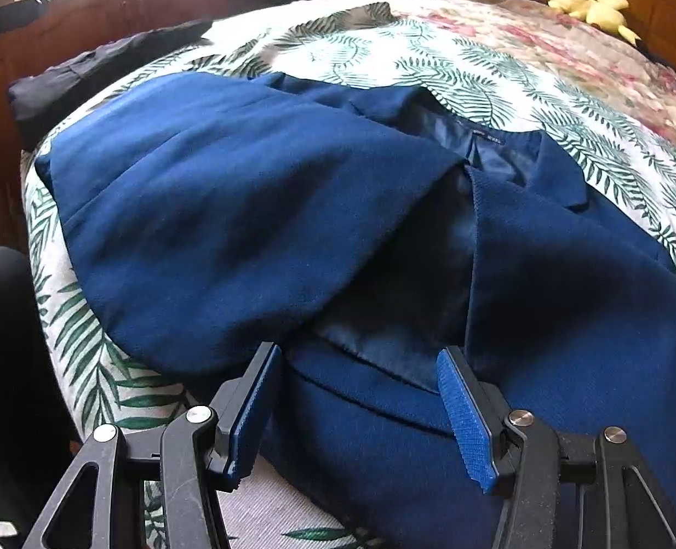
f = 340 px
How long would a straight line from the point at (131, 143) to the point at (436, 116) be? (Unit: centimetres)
25.2 centimetres
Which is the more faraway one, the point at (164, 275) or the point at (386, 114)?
the point at (386, 114)
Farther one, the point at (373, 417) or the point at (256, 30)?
the point at (256, 30)
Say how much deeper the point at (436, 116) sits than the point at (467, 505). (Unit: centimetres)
19.4 centimetres
